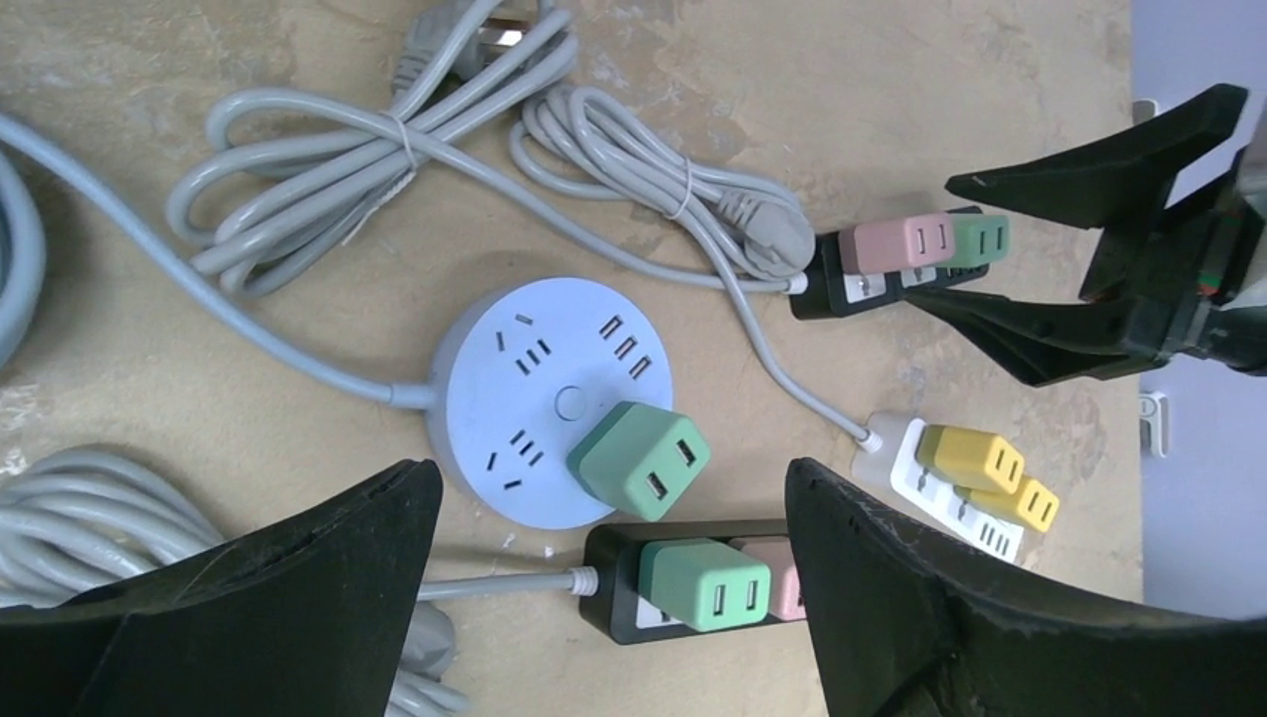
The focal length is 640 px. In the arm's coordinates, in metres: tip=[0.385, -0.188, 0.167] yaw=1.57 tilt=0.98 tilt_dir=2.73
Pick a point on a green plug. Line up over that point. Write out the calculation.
Green plug: pixel (640, 459)
Spot straight below the gripper: (465, 437)
Offset right in the picture ≈ 0.054 m
Offset up in the picture ≈ -0.008 m
Picture right, in the arm's axes = (cos(yaw), sin(yaw)) = (cos(1.57), sin(1.57)) = (0.001, 1.000)
Picture up, in the arm's axes = (-sin(yaw), cos(yaw)) = (-1.000, 0.001)
Move = offset right * picture right + offset up * picture up = 0.054 * (0.001, 1.000) + (-0.008) * (-1.000, 0.001) = (0.008, 0.054) m
New position = tip + move = (0.385, -0.188) + (0.008, 0.054) = (0.393, -0.134) m
Distance to move = sqrt(0.008^2 + 0.054^2) = 0.055 m
Lined up before moving (within 0.02 m)? 0.055 >= 0.02, so no
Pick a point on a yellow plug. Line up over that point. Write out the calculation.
Yellow plug: pixel (970, 456)
Spot straight below the gripper: (465, 437)
Offset right in the picture ≈ 0.280 m
Offset up in the picture ≈ -0.020 m
Picture right, in the arm's axes = (cos(yaw), sin(yaw)) = (cos(1.57), sin(1.57)) = (0.001, 1.000)
Picture up, in the arm's axes = (-sin(yaw), cos(yaw)) = (-1.000, 0.001)
Move = offset right * picture right + offset up * picture up = 0.280 * (0.001, 1.000) + (-0.020) * (-1.000, 0.001) = (0.020, 0.280) m
New position = tip + move = (0.385, -0.188) + (0.020, 0.280) = (0.405, 0.092) m
Distance to move = sqrt(0.020^2 + 0.280^2) = 0.281 m
Lined up before moving (within 0.02 m)? 0.281 >= 0.02, so no
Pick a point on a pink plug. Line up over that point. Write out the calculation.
Pink plug: pixel (895, 245)
Spot straight below the gripper: (465, 437)
Offset right in the picture ≈ 0.209 m
Offset up in the picture ≈ 0.092 m
Picture right, in the arm's axes = (cos(yaw), sin(yaw)) = (cos(1.57), sin(1.57)) = (0.001, 1.000)
Picture up, in the arm's axes = (-sin(yaw), cos(yaw)) = (-1.000, 0.001)
Move = offset right * picture right + offset up * picture up = 0.209 * (0.001, 1.000) + 0.092 * (-1.000, 0.001) = (-0.092, 0.209) m
New position = tip + move = (0.385, -0.188) + (-0.092, 0.209) = (0.293, 0.021) m
Distance to move = sqrt((-0.092)^2 + 0.209^2) = 0.228 m
Lined up before moving (within 0.02 m)? 0.228 >= 0.02, so no
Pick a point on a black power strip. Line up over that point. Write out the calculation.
Black power strip: pixel (617, 541)
Spot straight below the gripper: (465, 437)
Offset right in the picture ≈ 0.074 m
Offset up in the picture ≈ -0.052 m
Picture right, in the arm's axes = (cos(yaw), sin(yaw)) = (cos(1.57), sin(1.57)) = (0.001, 1.000)
Picture up, in the arm's axes = (-sin(yaw), cos(yaw)) = (-1.000, 0.001)
Move = offset right * picture right + offset up * picture up = 0.074 * (0.001, 1.000) + (-0.052) * (-1.000, 0.001) = (0.052, 0.074) m
New position = tip + move = (0.385, -0.188) + (0.052, 0.074) = (0.437, -0.114) m
Distance to move = sqrt(0.052^2 + 0.074^2) = 0.090 m
Lined up before moving (within 0.02 m)? 0.090 >= 0.02, so no
